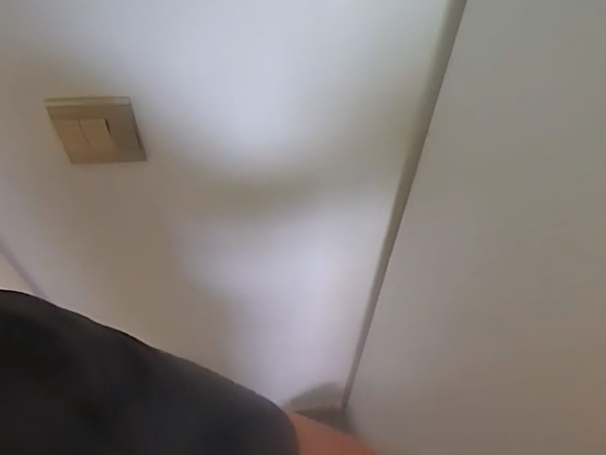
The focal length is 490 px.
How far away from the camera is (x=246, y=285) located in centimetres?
83.2

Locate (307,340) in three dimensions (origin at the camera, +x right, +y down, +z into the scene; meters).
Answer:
(0.009, 0.213, 0.926)

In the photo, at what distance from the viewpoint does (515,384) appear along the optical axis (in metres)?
0.776

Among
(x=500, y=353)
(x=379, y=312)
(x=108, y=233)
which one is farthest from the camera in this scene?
(x=379, y=312)

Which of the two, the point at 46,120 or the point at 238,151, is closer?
the point at 46,120

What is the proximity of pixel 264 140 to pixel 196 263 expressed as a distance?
0.895 feet

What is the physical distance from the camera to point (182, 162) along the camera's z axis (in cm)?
61.3

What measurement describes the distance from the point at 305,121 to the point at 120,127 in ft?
0.683

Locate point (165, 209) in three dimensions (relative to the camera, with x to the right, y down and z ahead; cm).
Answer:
(-18.9, -2.4, 67.2)

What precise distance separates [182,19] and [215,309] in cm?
54.7

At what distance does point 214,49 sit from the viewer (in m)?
0.468

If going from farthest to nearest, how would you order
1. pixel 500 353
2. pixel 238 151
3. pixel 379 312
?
pixel 379 312, pixel 500 353, pixel 238 151

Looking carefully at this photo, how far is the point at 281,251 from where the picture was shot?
78.3cm

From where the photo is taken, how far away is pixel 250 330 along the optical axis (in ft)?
2.961

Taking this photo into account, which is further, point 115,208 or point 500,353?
point 500,353

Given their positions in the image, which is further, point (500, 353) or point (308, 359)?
point (308, 359)

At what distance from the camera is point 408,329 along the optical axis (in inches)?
34.66

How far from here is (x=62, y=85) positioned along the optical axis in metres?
0.490

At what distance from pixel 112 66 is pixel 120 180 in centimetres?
17.8

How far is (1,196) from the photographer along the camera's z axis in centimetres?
60.2

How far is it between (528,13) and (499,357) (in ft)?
1.716

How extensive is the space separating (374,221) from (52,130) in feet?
1.434

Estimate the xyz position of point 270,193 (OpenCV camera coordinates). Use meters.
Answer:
(-0.044, -0.046, 0.666)
